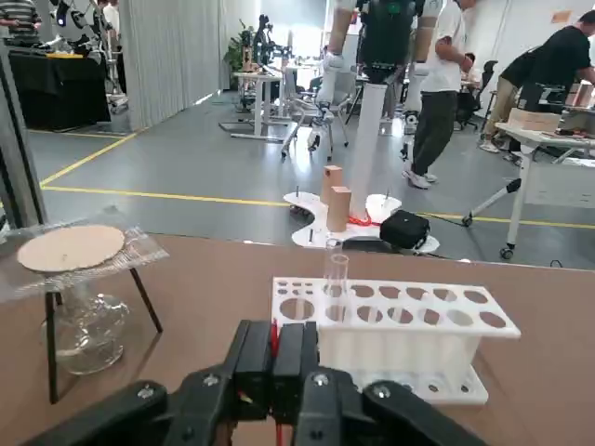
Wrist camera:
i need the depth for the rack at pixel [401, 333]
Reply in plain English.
The z-distance from the camera to the rack at pixel [401, 333] is 12.2 in.
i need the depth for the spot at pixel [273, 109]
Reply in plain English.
The z-distance from the camera to the spot at pixel [273, 109] is 234.4 in.
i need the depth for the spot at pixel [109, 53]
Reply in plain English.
The z-distance from the camera to the spot at pixel [109, 53] is 229.3 in.
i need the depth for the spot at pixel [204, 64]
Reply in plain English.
The z-distance from the camera to the spot at pixel [204, 64] is 259.7 in.
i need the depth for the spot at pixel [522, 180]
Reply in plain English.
The z-distance from the camera to the spot at pixel [522, 180] is 84.0 in.
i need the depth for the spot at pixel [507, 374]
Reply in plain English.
The z-distance from the camera to the spot at pixel [507, 374] is 15.7 in.
